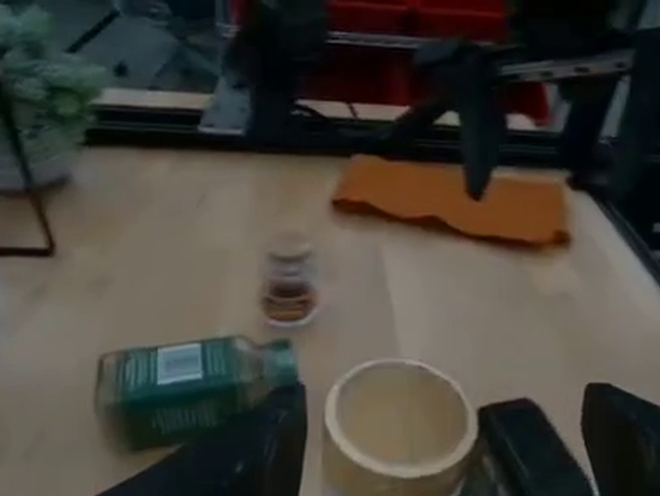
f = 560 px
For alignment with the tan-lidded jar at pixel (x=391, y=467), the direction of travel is left.
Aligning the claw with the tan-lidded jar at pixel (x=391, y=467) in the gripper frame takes 1.2 centimetres left and 5.9 centimetres down.
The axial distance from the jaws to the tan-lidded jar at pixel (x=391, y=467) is 6.4 centimetres.
